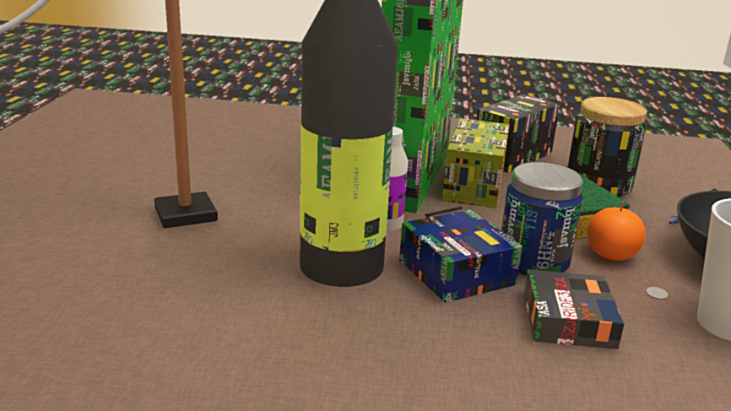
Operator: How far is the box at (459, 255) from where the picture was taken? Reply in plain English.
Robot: Maybe 68.9cm.
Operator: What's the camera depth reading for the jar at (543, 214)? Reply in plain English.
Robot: About 71.4cm from the camera.
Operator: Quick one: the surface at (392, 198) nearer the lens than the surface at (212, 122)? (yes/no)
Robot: yes
